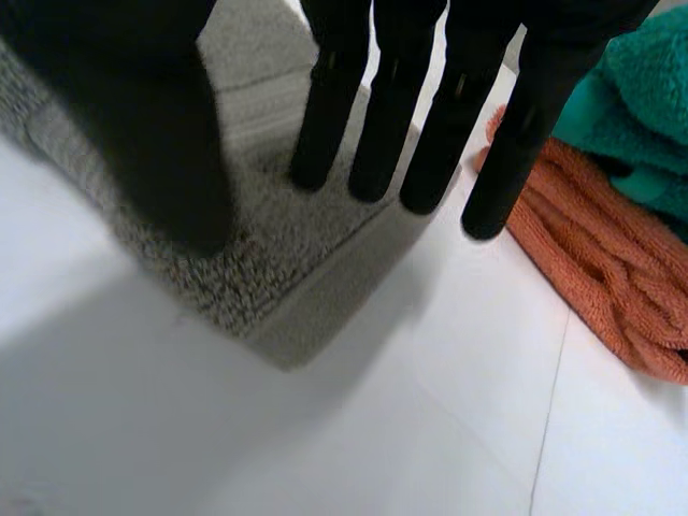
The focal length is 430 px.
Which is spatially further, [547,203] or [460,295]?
[547,203]

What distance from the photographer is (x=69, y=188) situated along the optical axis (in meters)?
0.134

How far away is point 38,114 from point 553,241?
0.262 meters

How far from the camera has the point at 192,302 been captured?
0.134 meters

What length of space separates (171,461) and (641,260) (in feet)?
0.803

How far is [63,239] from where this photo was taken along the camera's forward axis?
4.95 inches

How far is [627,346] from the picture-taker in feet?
0.806

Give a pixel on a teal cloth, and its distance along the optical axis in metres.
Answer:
(645, 119), 0.187 metres

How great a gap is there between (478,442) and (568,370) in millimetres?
89

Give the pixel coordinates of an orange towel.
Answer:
(602,280)

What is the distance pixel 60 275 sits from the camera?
0.119 metres

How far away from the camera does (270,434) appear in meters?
0.124

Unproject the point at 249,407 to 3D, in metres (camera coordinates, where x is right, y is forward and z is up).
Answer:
(-0.027, 0.126, -0.046)

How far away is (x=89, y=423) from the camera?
0.339 ft

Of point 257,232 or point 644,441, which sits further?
point 644,441

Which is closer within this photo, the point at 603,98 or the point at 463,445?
the point at 463,445

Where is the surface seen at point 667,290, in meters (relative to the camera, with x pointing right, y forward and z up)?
(0.173, 0.222, -0.019)

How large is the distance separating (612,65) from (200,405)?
225mm

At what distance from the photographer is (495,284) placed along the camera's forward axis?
23.2 cm
